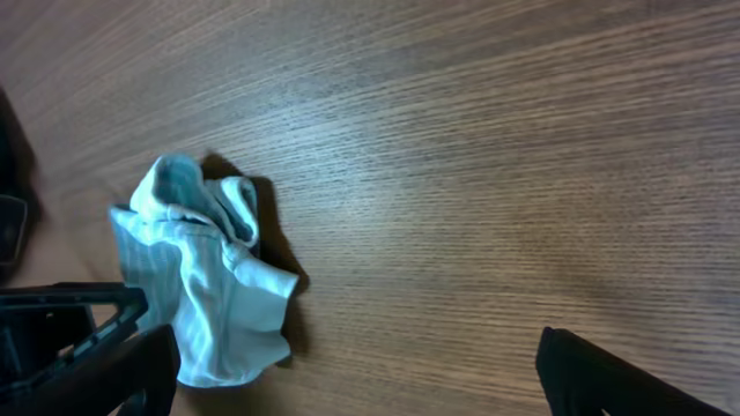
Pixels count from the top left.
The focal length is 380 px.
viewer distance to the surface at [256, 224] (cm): 22.4
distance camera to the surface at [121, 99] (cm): 27.8
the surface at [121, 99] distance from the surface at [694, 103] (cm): 33.3
